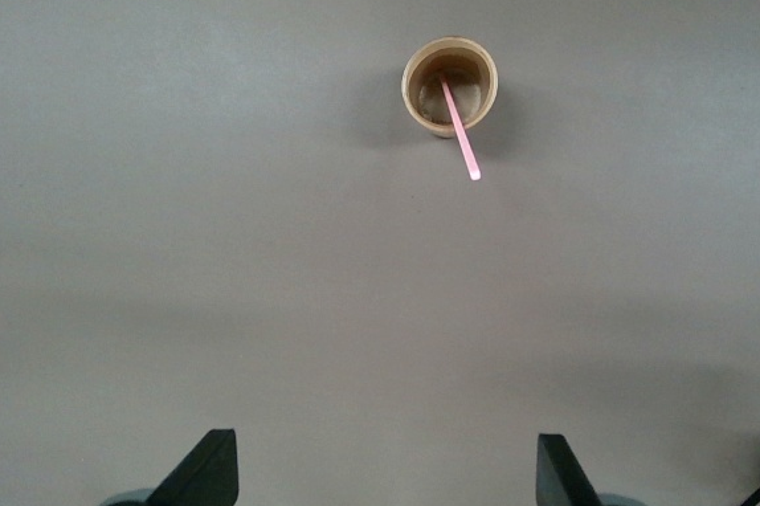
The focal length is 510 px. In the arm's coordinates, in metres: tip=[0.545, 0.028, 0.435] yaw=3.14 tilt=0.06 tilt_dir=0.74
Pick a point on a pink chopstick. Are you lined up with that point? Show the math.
Pink chopstick: pixel (465, 143)
Where the gripper would land: (430, 249)
Error right in the picture ≈ 0.034 m
Error up in the picture ≈ 0.110 m
Picture right, in the arm's axes = (cos(yaw), sin(yaw)) = (cos(3.14), sin(3.14)) = (-1.000, 0.002)
Picture up, in the arm's axes = (-sin(yaw), cos(yaw)) = (-0.002, -1.000)
Move = error right × picture right + error up × picture up = 0.034 × (-1.000, 0.002) + 0.110 × (-0.002, -1.000) = (-0.034, -0.110) m
Target = tip + move = (0.545, 0.028) + (-0.034, -0.110) = (0.511, -0.082) m
Length of the move = √((-0.034)² + (-0.110)²) = 0.115 m
Lined up (within 0.02 m)? 0.115 ≥ 0.02, so no
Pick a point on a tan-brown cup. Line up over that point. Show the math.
Tan-brown cup: pixel (444, 56)
Where the gripper would land: (430, 249)
Error right in the picture ≈ 0.018 m
Error up in the picture ≈ 0.194 m
Picture right, in the arm's axes = (cos(yaw), sin(yaw)) = (cos(3.14), sin(3.14)) = (-1.000, 0.002)
Picture up, in the arm's axes = (-sin(yaw), cos(yaw)) = (-0.002, -1.000)
Move = error right × picture right + error up × picture up = 0.018 × (-1.000, 0.002) + 0.194 × (-0.002, -1.000) = (-0.018, -0.194) m
Target = tip + move = (0.545, 0.028) + (-0.018, -0.194) = (0.527, -0.166) m
Length of the move = √((-0.018)² + (-0.194)²) = 0.195 m
Lined up before moving (within 0.02 m)? 0.195 ≥ 0.02, so no
